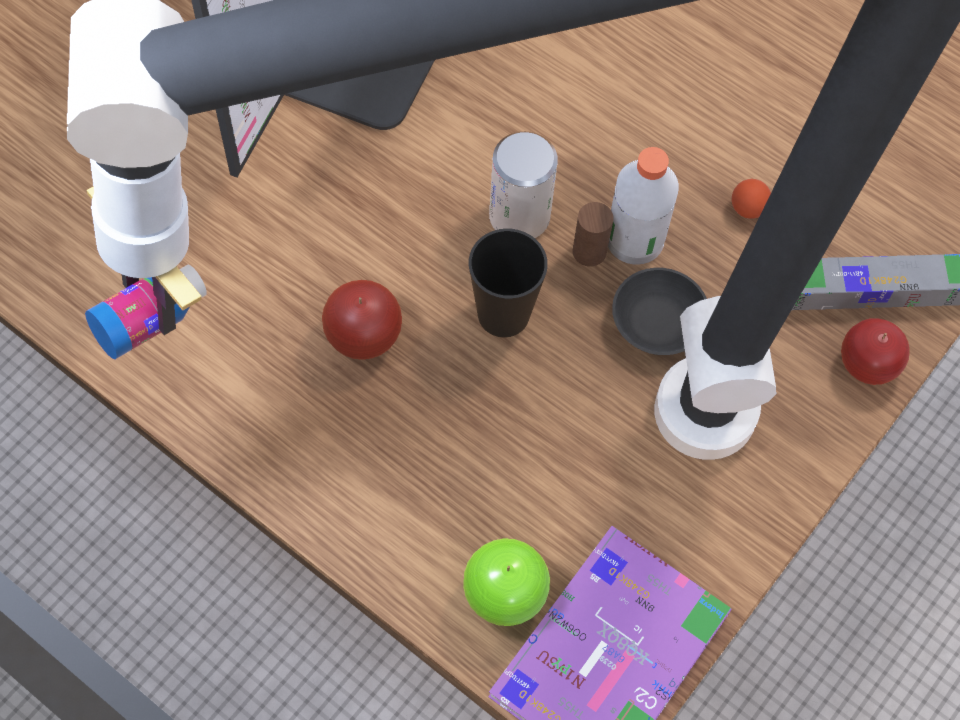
Is the surface at (100, 50) further back in the scene than the cylinder at (592, 233)? (Y/N) N
Measure the straight-line distance from the cylinder at (592, 233) to the ball at (750, 198). (Unit: metres) Roughly is fine. 0.2
For this image, determine the depth of the can at (523, 183). (Unit: metres) Roughly is fine. 1.6
